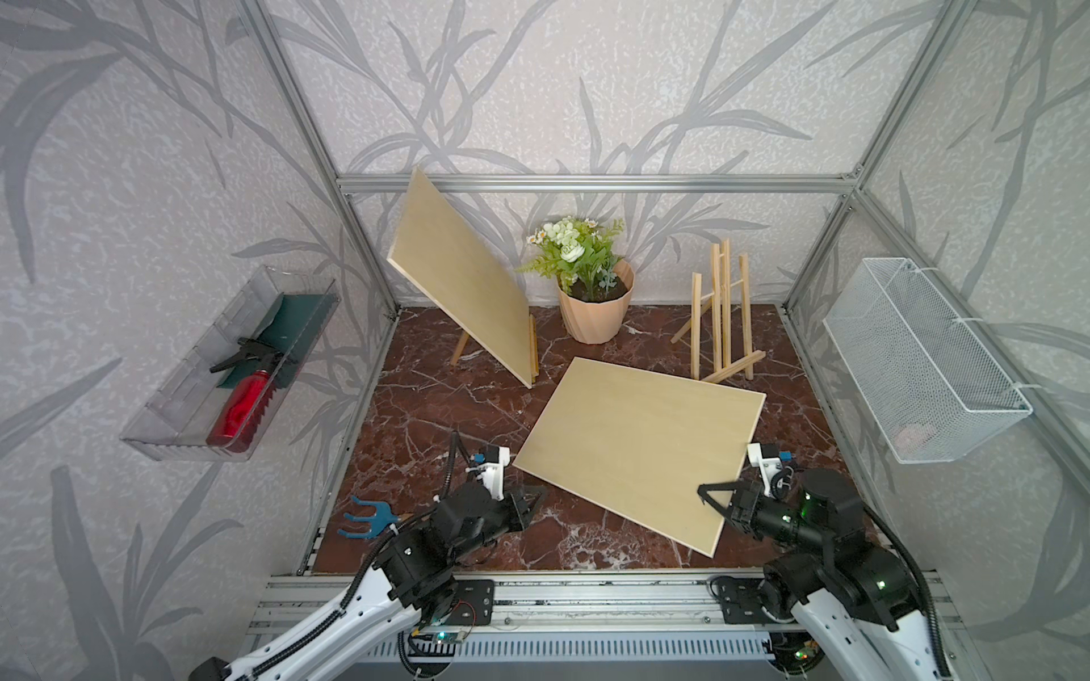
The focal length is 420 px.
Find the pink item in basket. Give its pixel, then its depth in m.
(908, 437), 0.727 m
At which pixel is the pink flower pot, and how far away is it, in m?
(586, 322), 1.040 m
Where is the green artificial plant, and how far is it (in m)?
(583, 253), 0.933 m
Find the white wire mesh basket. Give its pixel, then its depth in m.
(945, 396), 0.617 m
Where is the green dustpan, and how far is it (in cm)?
(288, 335), 72.6 cm
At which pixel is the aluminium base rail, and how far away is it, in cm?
(541, 627), 73.3 cm
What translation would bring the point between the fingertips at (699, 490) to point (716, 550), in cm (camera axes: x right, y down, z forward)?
0.8, 7.2, -5.8
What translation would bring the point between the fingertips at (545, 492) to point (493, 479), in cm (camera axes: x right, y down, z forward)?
-8.5, -4.3, -5.8
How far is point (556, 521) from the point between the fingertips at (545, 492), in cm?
11.6
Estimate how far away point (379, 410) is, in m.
1.009
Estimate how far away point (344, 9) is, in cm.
73.1
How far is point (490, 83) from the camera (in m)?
0.824
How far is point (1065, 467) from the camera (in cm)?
54.9
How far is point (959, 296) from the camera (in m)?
0.729
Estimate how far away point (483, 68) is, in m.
0.803
